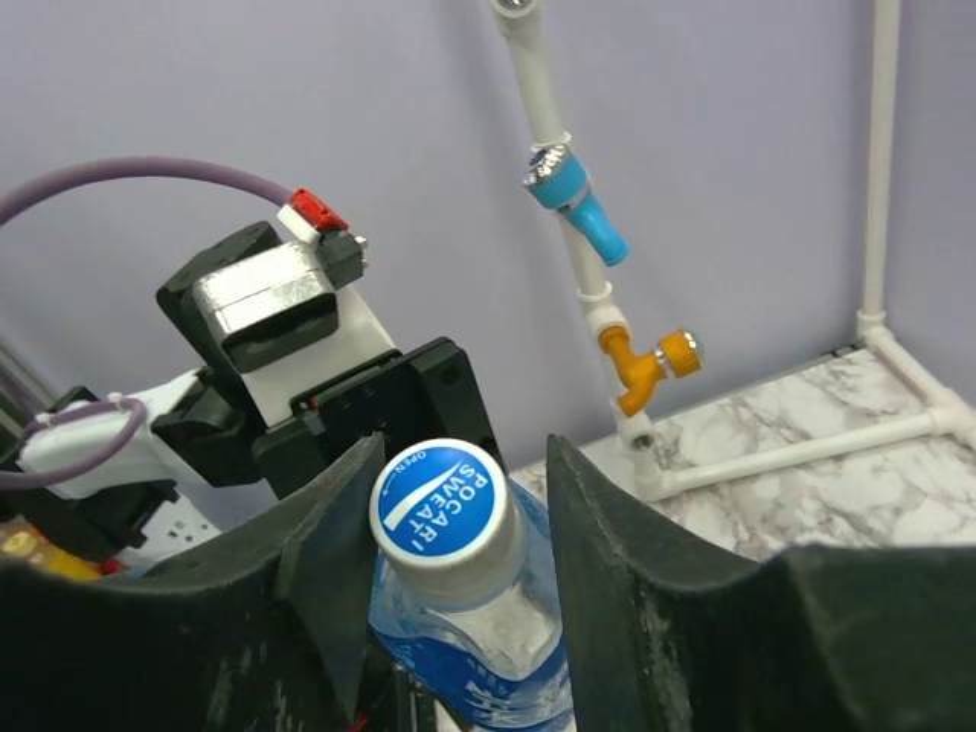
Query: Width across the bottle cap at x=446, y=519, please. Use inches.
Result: 1.1 in
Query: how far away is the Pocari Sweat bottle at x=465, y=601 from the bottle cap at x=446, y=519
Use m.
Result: 0.021 m
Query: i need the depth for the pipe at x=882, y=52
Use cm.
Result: 62.3 cm
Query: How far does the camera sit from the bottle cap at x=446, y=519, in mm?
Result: 122 mm
